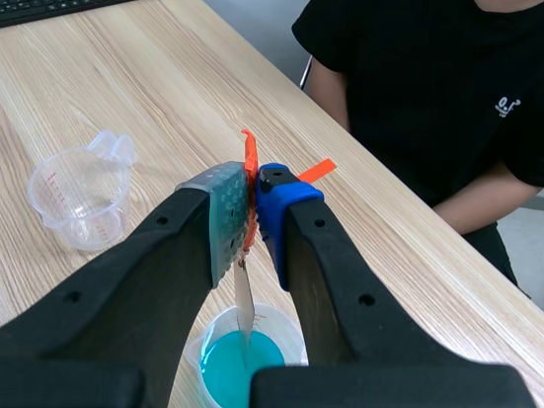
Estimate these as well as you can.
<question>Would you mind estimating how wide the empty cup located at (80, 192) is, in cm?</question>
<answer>Roughly 9.5 cm</answer>
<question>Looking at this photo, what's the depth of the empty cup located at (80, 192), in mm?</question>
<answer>Roughly 449 mm</answer>
